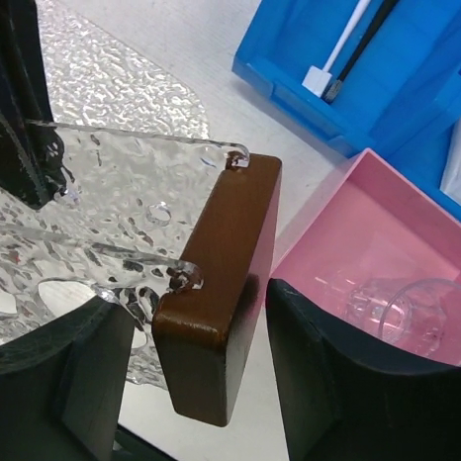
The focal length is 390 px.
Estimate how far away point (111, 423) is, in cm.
11.0
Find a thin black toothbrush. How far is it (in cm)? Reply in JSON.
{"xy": [380, 22], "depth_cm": 37.0}
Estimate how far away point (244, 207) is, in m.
0.12
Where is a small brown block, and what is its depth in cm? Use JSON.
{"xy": [204, 326], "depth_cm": 9.5}
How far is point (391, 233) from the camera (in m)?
0.37
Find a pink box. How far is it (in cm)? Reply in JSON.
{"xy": [366, 225], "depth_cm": 37.3}
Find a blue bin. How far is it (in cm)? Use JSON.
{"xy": [406, 123], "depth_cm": 28.8}
